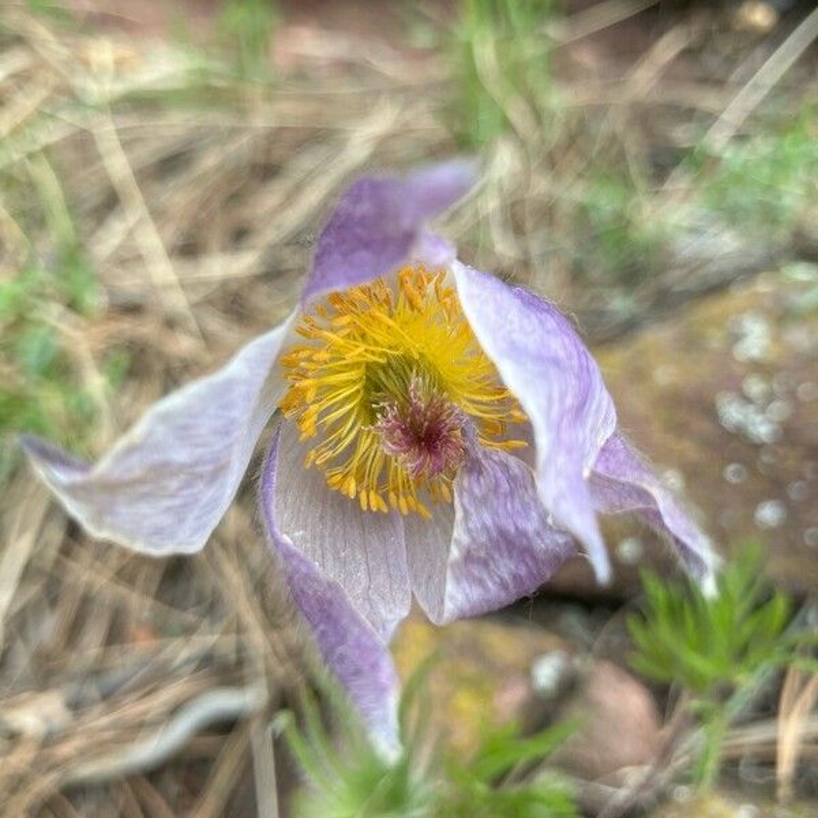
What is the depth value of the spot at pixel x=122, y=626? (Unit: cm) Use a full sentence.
The camera is separated from the spot at pixel x=122, y=626 by 23.7 cm.

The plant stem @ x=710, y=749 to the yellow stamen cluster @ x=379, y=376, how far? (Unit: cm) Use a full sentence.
Measured point to point, the plant stem @ x=710, y=749 and the yellow stamen cluster @ x=379, y=376 are 5.6 cm apart.

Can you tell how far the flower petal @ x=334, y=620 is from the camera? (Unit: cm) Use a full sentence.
The distance from the camera to the flower petal @ x=334, y=620 is 16.6 cm.

